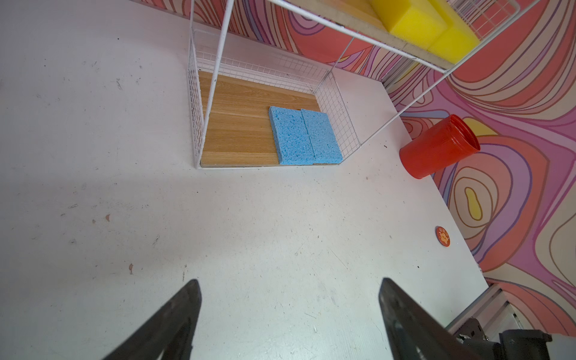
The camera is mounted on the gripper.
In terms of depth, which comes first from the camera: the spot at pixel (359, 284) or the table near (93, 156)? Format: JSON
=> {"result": "table near (93, 156)"}
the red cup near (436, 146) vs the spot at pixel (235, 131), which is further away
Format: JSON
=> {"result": "red cup near (436, 146)"}
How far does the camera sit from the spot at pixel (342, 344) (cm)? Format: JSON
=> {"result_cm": 30.6}
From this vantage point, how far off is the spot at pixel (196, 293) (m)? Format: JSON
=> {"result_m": 0.092}
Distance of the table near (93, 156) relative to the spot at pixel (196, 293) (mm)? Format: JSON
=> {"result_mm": 281}
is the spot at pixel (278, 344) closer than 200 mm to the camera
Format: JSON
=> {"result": false}
